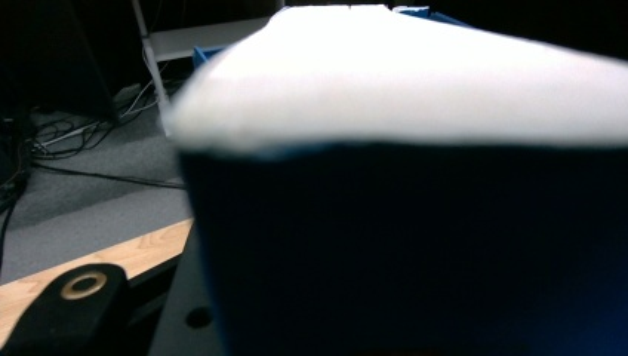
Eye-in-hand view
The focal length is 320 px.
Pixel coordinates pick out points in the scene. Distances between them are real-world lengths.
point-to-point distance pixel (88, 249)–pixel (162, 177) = 0.42 m
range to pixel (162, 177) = 1.45 m
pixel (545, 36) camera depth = 1.05 m
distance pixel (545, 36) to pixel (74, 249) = 1.77 m
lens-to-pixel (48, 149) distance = 1.54 m
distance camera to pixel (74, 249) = 1.14 m
